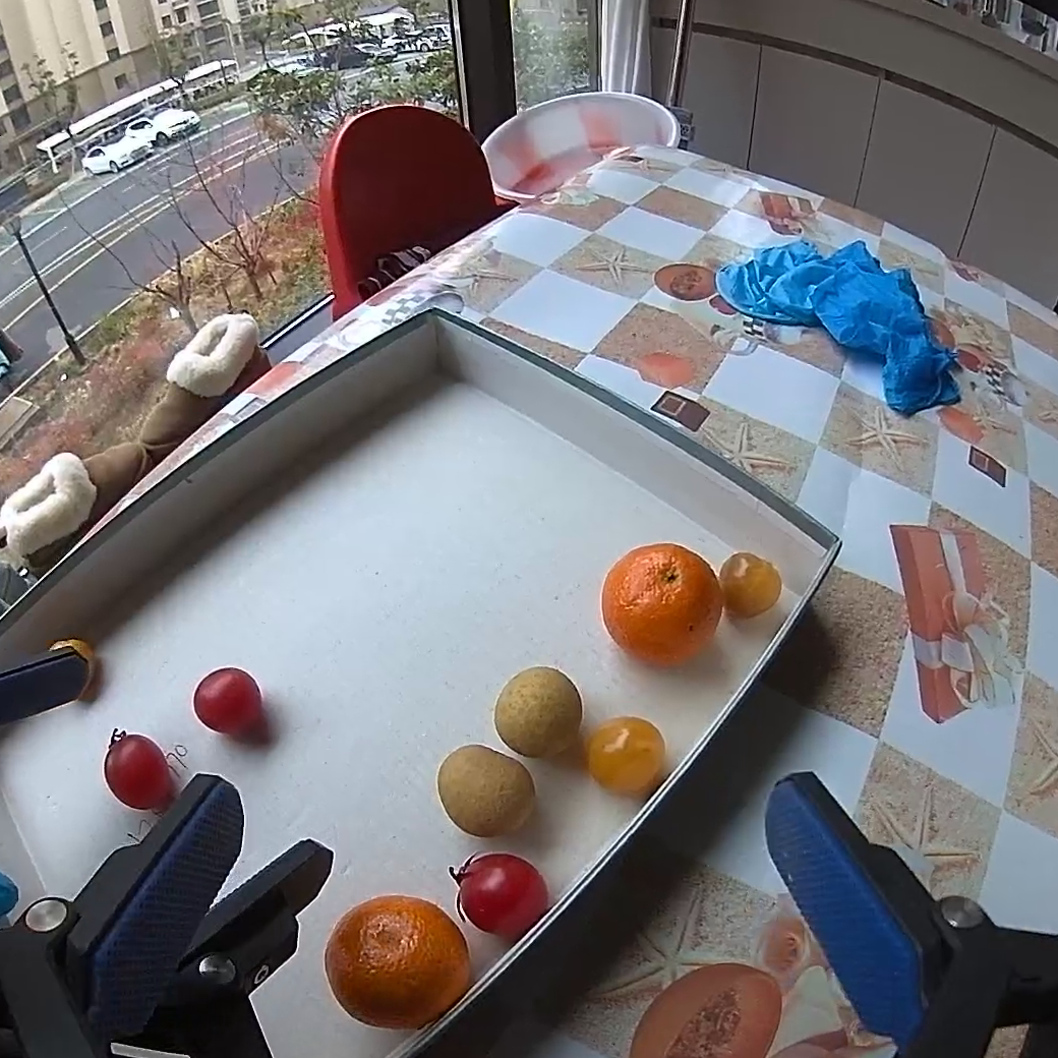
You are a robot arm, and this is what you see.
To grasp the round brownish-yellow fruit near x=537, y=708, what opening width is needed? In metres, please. 0.025 meters.
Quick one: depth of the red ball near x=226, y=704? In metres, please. 0.185 meters.
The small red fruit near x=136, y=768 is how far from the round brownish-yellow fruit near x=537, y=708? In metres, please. 0.128 meters.
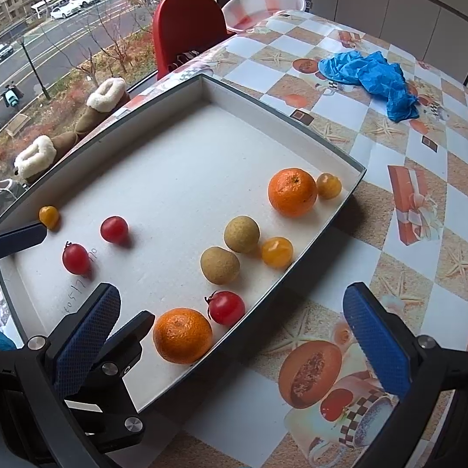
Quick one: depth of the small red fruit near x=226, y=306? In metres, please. 0.163 meters.
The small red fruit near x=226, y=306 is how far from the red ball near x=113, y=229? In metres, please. 0.105 meters.
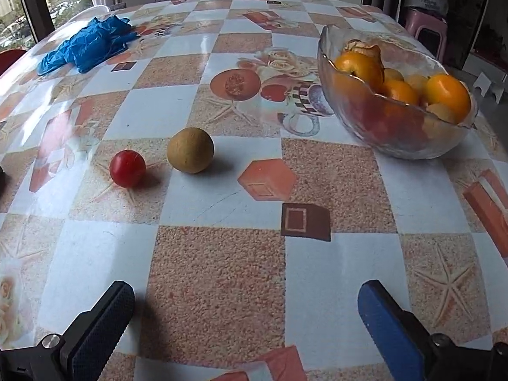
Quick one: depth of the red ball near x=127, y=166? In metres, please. 0.133 meters.
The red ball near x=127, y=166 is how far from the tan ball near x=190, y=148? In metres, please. 0.036 meters.
